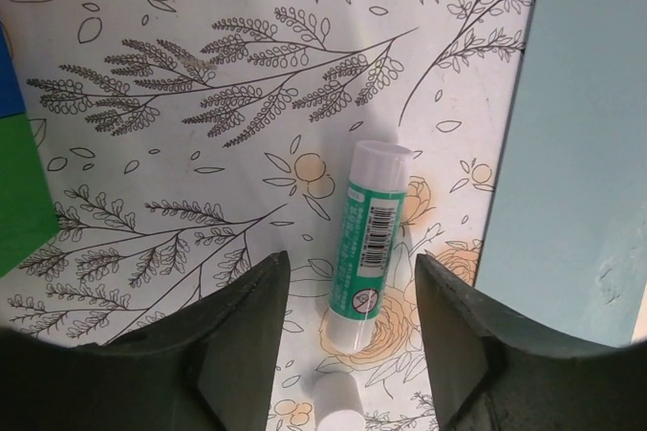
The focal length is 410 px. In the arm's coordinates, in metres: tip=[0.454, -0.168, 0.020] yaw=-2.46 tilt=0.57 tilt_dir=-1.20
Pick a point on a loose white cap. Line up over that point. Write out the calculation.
Loose white cap: pixel (336, 409)
Spot straight below the gripper: (347, 262)
Offset right in the picture ≈ -0.006 m
Offset up in the picture ≈ -0.058 m
Picture right, in the arm's axes = (cos(yaw), sin(yaw)) = (cos(-2.46), sin(-2.46)) = (-0.777, -0.630)
Picture up, in the arm's axes = (-sin(yaw), cos(yaw)) = (0.630, -0.777)
Move = offset right × picture right + offset up × picture up = -0.006 × (-0.777, -0.630) + (-0.058) × (0.630, -0.777) = (-0.032, 0.049) m
New position = tip + move = (0.454, -0.168) + (-0.032, 0.049) = (0.422, -0.119) m
Distance to move = √((-0.032)² + 0.049²) = 0.059 m
Lined up to begin with (within 0.02 m)? 0.059 ≥ 0.02, so no
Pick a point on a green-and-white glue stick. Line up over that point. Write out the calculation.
Green-and-white glue stick: pixel (367, 235)
Spot straight below the gripper: (347, 262)
Offset right in the picture ≈ 0.005 m
Offset up in the picture ≈ 0.015 m
Picture right, in the arm's axes = (cos(yaw), sin(yaw)) = (cos(-2.46), sin(-2.46)) = (-0.777, -0.630)
Picture up, in the arm's axes = (-sin(yaw), cos(yaw)) = (0.630, -0.777)
Move = offset right × picture right + offset up × picture up = 0.005 × (-0.777, -0.630) + 0.015 × (0.630, -0.777) = (0.006, -0.015) m
New position = tip + move = (0.454, -0.168) + (0.006, -0.015) = (0.460, -0.183) m
Distance to move = √(0.006² + (-0.015)²) = 0.016 m
Lined up to begin with (within 0.02 m)? 0.016 < 0.02, so yes
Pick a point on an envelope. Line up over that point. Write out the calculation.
Envelope: pixel (606, 149)
Spot straight below the gripper: (347, 262)
Offset right in the picture ≈ 0.103 m
Offset up in the picture ≈ 0.037 m
Picture right, in the arm's axes = (cos(yaw), sin(yaw)) = (cos(-2.46), sin(-2.46)) = (-0.777, -0.630)
Picture up, in the arm's axes = (-sin(yaw), cos(yaw)) = (0.630, -0.777)
Move = offset right × picture right + offset up × picture up = 0.103 × (-0.777, -0.630) + 0.037 × (0.630, -0.777) = (-0.057, -0.094) m
New position = tip + move = (0.454, -0.168) + (-0.057, -0.094) = (0.397, -0.262) m
Distance to move = √((-0.057)² + (-0.094)²) = 0.110 m
Lined up to begin with (within 0.02 m)? 0.110 ≥ 0.02, so no
